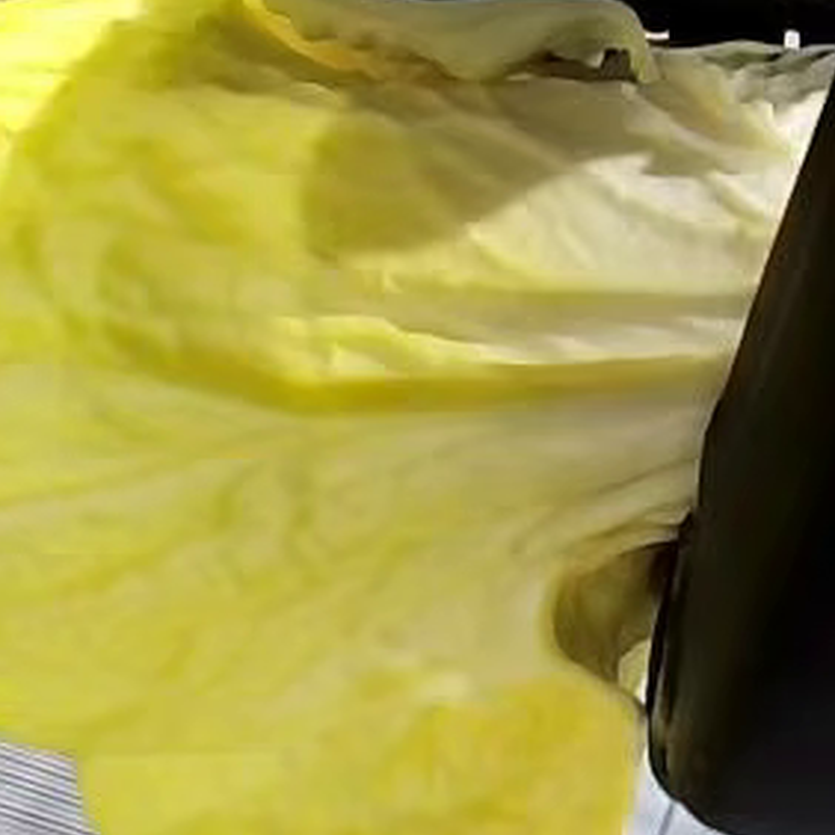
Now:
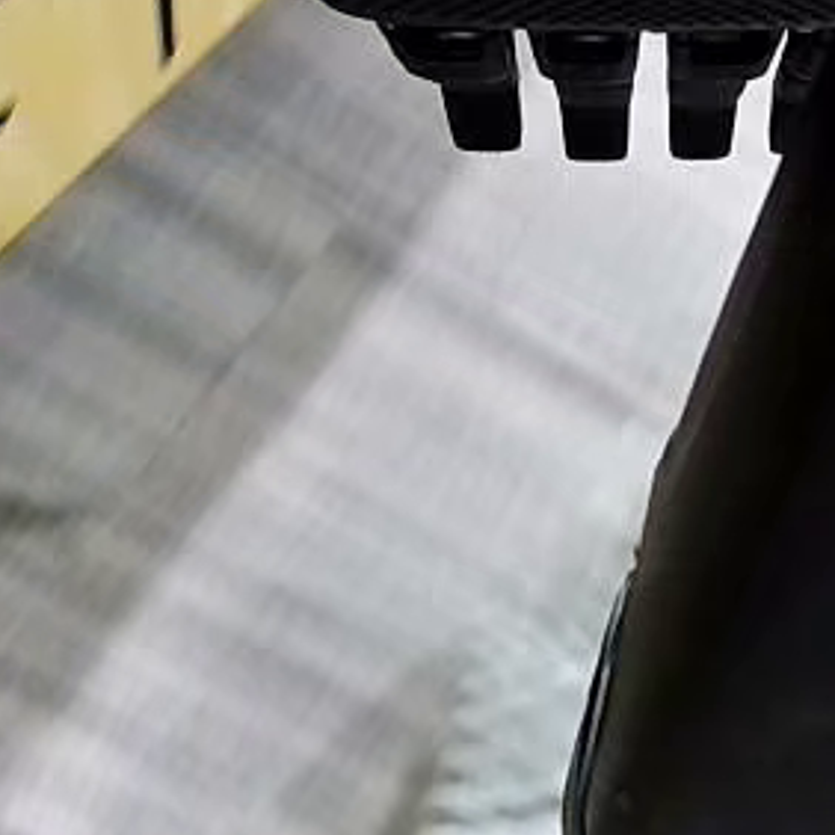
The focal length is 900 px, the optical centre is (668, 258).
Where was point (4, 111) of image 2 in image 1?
out of view
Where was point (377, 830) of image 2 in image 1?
out of view
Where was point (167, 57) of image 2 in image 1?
out of view
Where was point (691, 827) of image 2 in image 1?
on the gripper
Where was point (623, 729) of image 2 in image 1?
on the gripper
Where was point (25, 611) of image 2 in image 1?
out of view
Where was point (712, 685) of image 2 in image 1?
on the gripper
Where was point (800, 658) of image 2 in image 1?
on the gripper
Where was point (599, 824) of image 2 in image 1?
on the gripper
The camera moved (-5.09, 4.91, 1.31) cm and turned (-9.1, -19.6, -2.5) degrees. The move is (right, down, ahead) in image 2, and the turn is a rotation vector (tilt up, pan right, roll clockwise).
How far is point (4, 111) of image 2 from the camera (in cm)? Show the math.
Same point in image 1: out of view, so can't triangulate
Depth ≈ 48.6 cm
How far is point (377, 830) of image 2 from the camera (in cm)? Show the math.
Same point in image 1: out of view, so can't triangulate
Depth ≈ 56.7 cm
